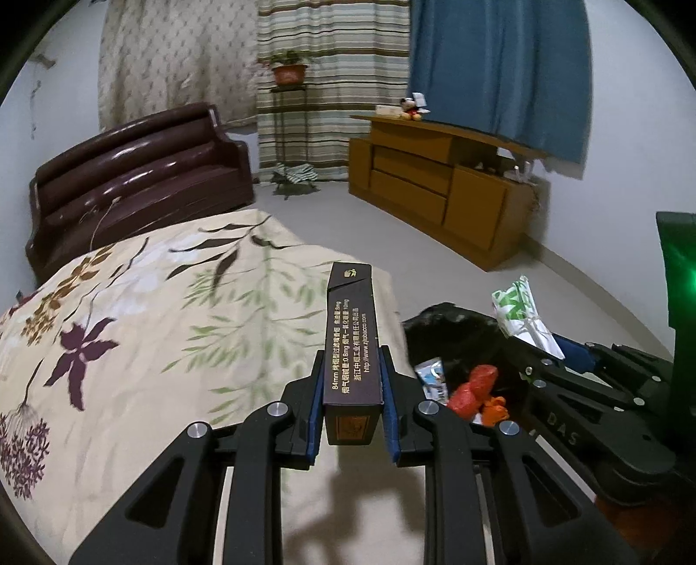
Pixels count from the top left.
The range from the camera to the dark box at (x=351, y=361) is 10 centimetres.
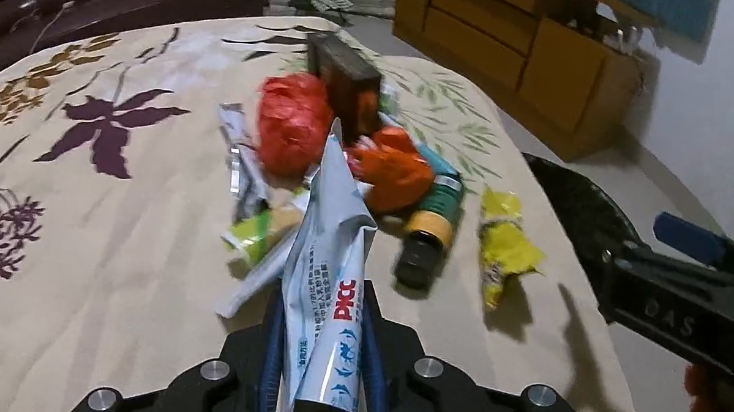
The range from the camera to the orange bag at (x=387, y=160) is 18 centimetres.
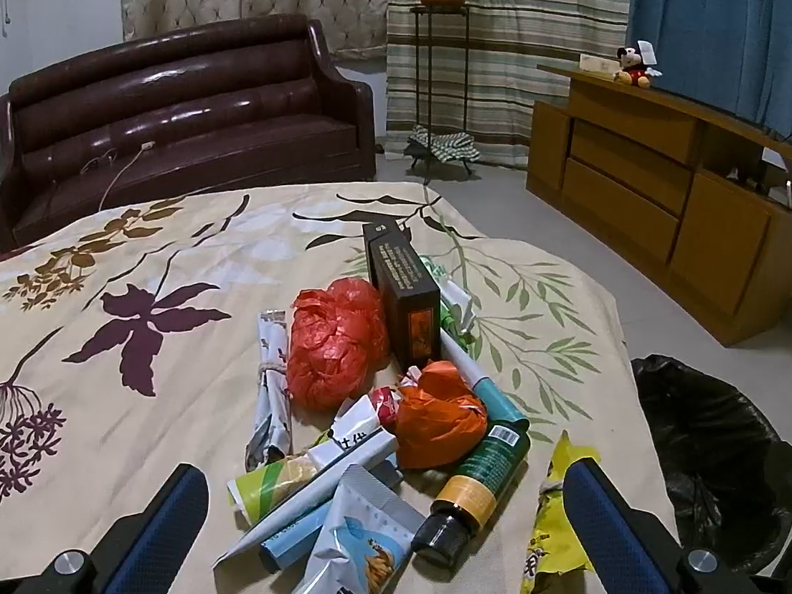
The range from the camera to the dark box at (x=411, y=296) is 21 centimetres.
